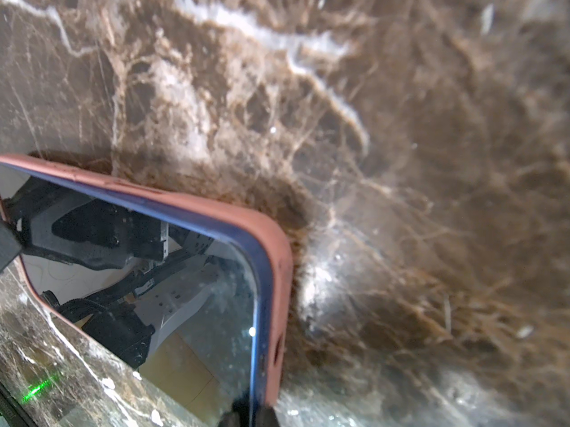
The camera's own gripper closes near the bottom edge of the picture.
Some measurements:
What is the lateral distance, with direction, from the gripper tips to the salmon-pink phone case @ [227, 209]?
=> Roughly 0.5cm to the left.
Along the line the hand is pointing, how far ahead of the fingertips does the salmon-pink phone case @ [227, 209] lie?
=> The salmon-pink phone case @ [227, 209]: 1.9cm.
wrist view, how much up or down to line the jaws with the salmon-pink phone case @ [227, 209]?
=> Nudge it 5.9cm up.
